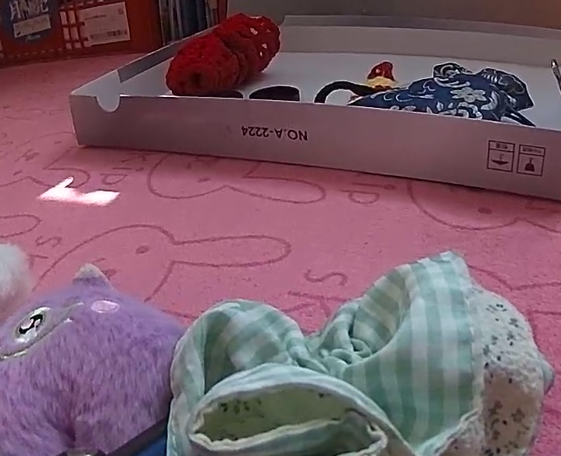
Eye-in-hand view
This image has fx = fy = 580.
How far apart are the surface at [425, 194] and the surface at [47, 309] in real space, point to point?

About 17.3 centimeters

How far apart are the surface at [12, 34] and the surface at [445, 168] in real space, point to point?

About 61.4 centimeters

How far apart are the surface at [276, 297] and the surface at [224, 48] in real space, point to point?

About 23.7 centimeters

